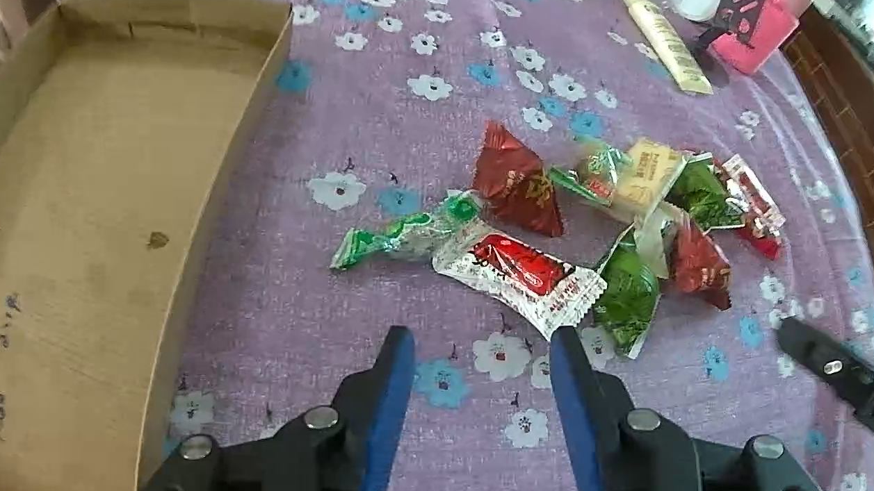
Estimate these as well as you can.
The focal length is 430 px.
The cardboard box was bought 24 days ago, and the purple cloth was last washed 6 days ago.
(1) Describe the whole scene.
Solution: A pile of small wrapped items in red, green, white and yellowish packaging lies on a purple cloth printed with white and blue flowers. An open, shallow cardboard box sits on the left, and a pale tube and a pink item are near the top right. Black gripper jaws with blue inner surfaces reach in from the bottom.
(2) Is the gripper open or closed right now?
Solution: The gripper is open, with a gap between its two jaws.
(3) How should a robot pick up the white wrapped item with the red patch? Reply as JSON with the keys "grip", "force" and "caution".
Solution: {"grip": "pinch across the narrow middle of the wrapper", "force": "light", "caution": "avoid dragging the neighbouring wrapped items along"}
(4) Report the depth value at the snacks at (553, 227). A rough figure will do. Don't use digits.
Solution: two hundred twenty-five millimetres
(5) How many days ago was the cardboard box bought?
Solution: The cardboard box was bought 24 days ago.
